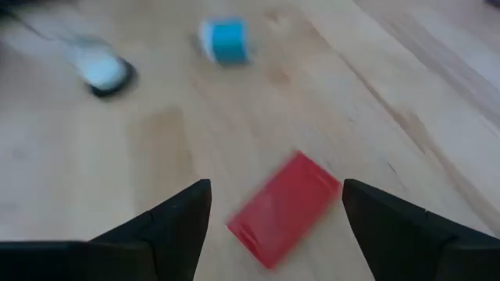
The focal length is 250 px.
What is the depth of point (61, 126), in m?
0.227
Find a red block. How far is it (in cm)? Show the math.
Location: (283, 207)
Endpoints: (247, 248), (323, 169)
Span in pixels = √((323 - 247)² + (248 - 169)²) = 110 px
Physical span ≈ 6.0 cm
Depth = focal length × physical span / span in pixels = 250 × 6.0 / 110 = 13.6 cm
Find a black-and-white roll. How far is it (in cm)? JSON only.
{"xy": [103, 73], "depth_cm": 22.1}
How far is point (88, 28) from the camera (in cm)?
30.1
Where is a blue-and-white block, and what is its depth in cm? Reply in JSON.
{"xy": [225, 40], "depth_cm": 20.3}
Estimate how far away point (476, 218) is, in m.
0.132
